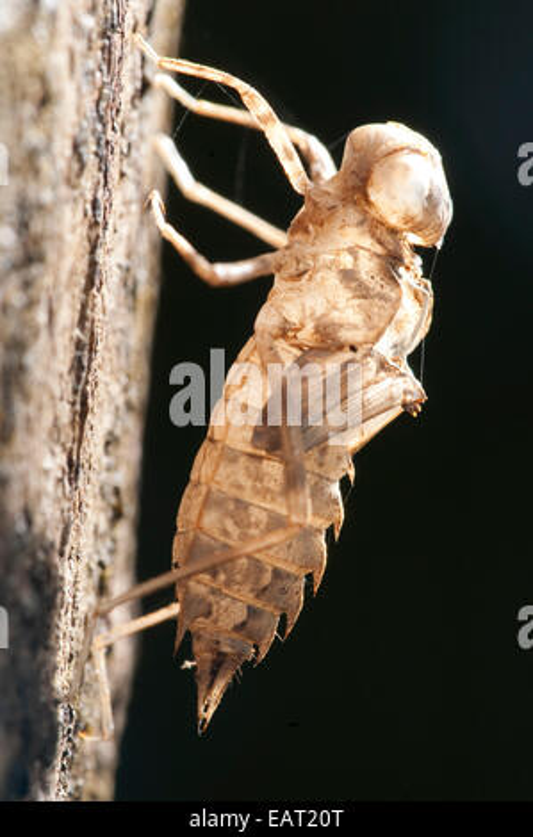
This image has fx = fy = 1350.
Estimate the physical length of the brown insect casing from the picture. Answer: approx. 30 mm
Please report the distance between the lens and the brown insect casing. Answer: approx. 62 mm
